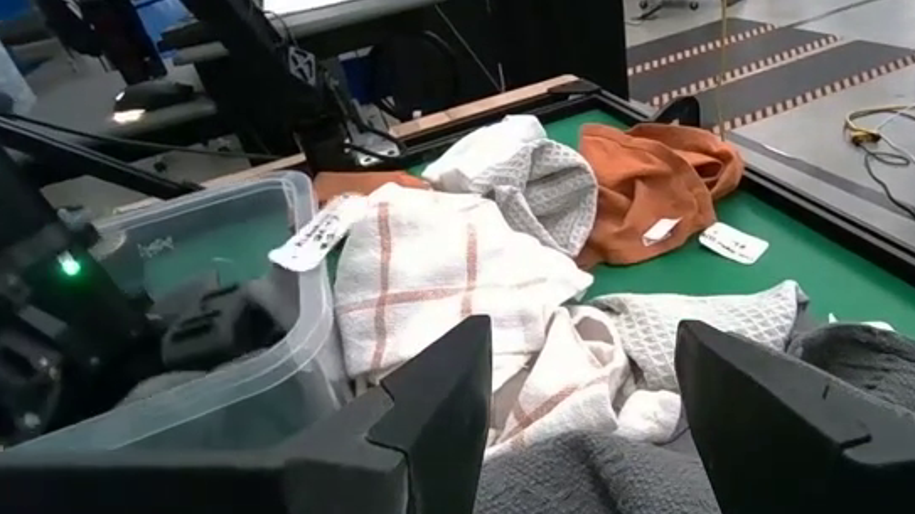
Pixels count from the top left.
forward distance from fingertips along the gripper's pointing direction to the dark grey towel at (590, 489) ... 3.2 cm.
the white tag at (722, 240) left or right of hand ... Right.
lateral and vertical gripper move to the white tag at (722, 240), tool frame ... 14.7 cm right; 10.5 cm down.
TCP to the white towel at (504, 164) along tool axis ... 35.5 cm.
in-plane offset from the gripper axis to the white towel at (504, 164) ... 3.8 cm left; 4.2 cm down.
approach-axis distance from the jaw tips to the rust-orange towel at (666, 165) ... 38.4 cm.
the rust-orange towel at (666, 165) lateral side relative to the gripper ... Right.
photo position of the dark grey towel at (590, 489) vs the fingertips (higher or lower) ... Lower.
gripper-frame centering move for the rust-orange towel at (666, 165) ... 10.3 cm right; 4.9 cm down.
